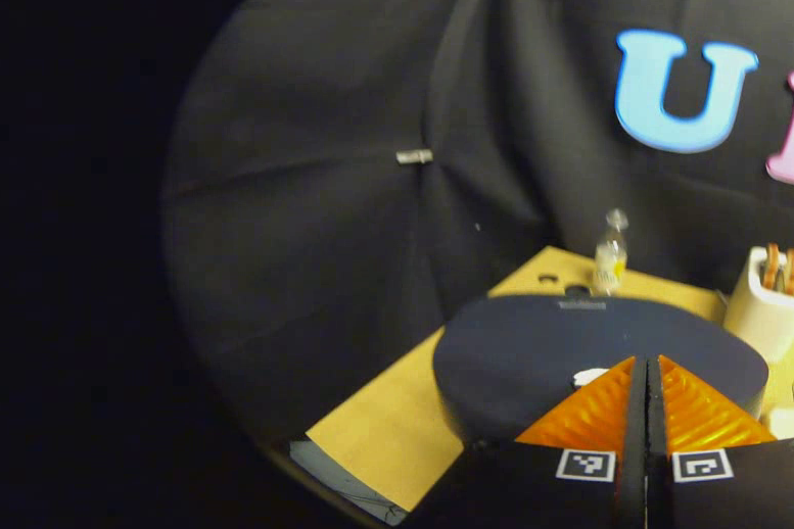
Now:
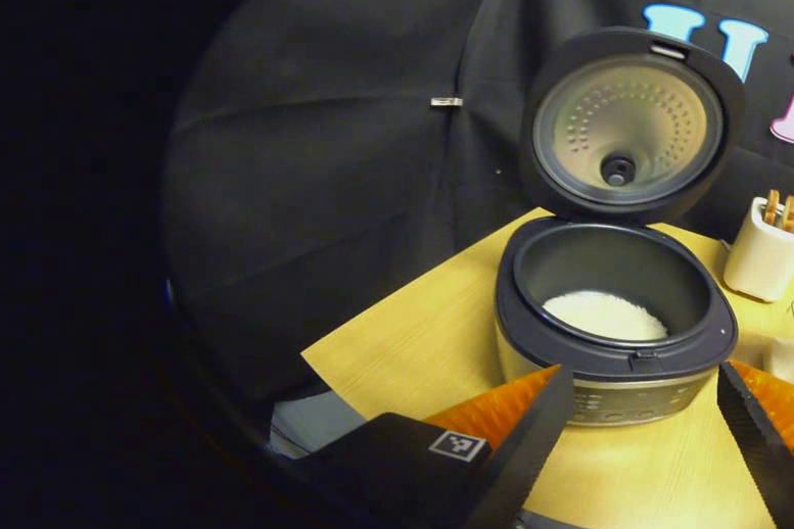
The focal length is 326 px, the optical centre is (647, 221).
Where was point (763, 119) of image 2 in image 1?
[758, 157]
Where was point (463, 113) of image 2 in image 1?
[434, 167]
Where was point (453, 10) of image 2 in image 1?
[411, 53]
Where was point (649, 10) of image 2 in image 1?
[623, 38]
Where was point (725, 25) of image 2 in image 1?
[709, 50]
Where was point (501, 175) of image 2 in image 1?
[481, 230]
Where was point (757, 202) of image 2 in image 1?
[755, 257]
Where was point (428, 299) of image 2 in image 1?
[412, 395]
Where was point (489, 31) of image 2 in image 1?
[454, 72]
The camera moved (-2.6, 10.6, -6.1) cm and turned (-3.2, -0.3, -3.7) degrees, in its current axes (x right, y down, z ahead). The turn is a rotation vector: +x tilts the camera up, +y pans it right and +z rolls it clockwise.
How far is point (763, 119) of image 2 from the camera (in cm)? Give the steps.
Match in image 1: (758, 157)
Lens distortion: too large to triangulate
Estimated depth ≈ 76.5 cm
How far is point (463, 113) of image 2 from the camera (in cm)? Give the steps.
Match in image 1: (434, 167)
Lens distortion: too large to triangulate
Estimated depth ≈ 77.9 cm
